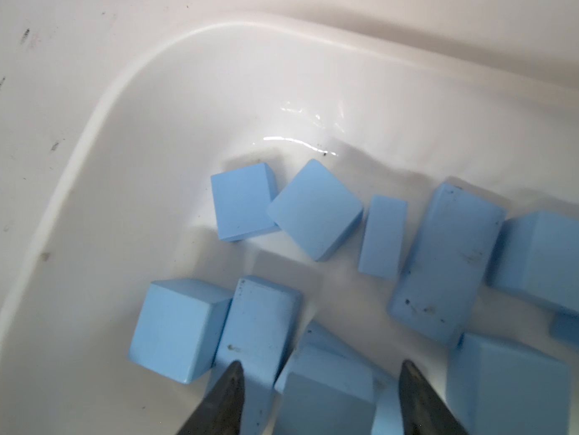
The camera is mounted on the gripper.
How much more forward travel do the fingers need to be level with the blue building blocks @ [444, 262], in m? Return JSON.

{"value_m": 0.037}

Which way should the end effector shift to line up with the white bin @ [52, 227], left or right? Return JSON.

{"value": "left"}

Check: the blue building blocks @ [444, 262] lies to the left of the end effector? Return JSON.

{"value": false}

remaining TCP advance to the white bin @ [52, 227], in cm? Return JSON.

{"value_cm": 1.6}

